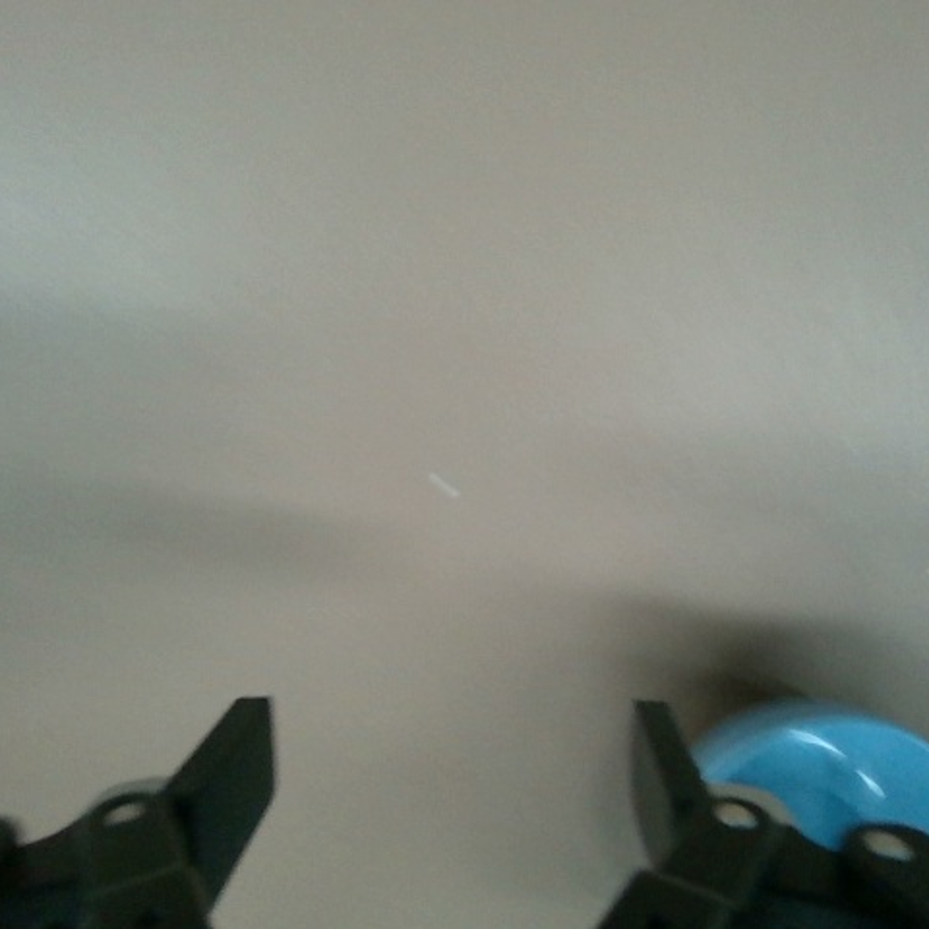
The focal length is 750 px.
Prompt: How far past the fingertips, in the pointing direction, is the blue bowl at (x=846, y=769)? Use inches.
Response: Roughly 5.6 inches

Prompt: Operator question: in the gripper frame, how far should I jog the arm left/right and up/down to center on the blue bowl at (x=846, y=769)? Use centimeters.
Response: Right 15.7 centimeters, down 7.5 centimeters

